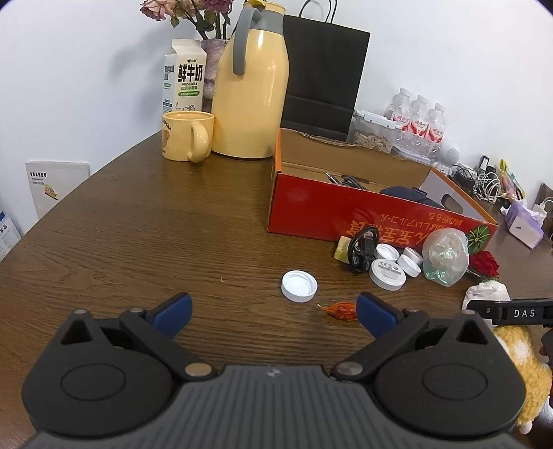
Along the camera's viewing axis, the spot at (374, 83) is 0.601 m out.
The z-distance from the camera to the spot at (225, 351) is 0.161 m.
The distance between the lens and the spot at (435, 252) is 0.242 m.
